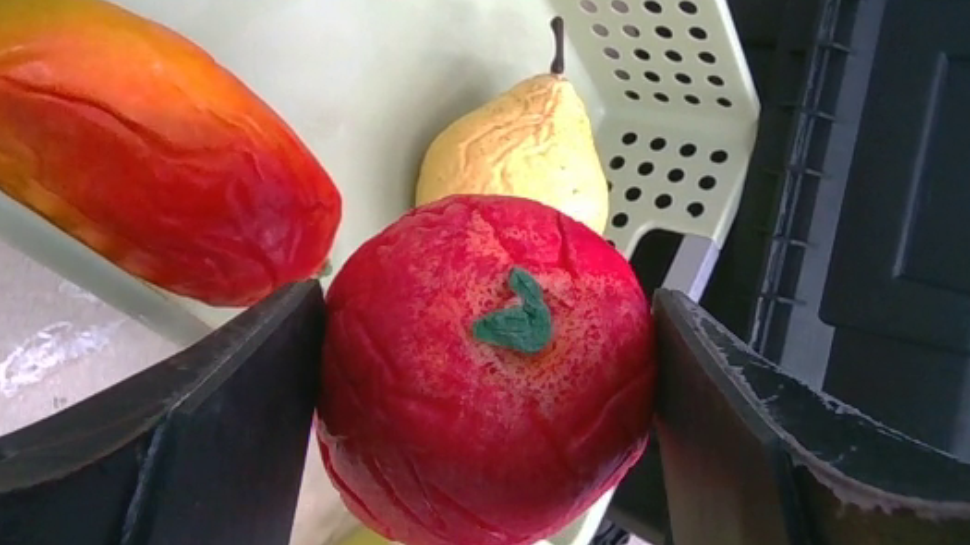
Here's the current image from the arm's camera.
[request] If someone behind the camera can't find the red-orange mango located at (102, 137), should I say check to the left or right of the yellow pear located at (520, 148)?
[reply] left
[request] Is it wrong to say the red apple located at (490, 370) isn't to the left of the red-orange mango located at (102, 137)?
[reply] no
